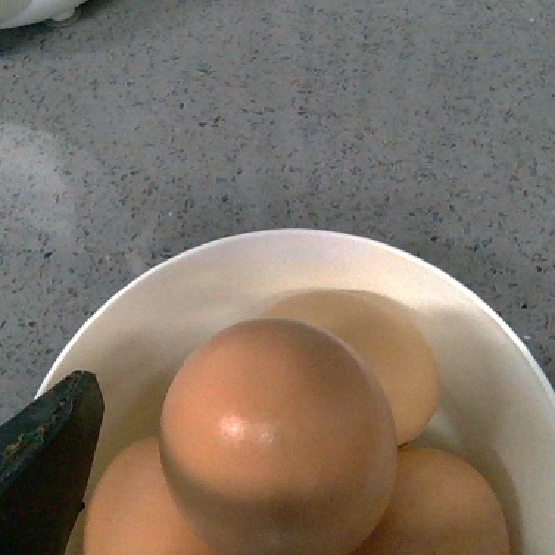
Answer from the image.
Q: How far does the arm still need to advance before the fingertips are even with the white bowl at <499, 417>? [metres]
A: 0.025 metres
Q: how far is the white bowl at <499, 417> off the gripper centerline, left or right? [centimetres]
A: right: 4.4 centimetres
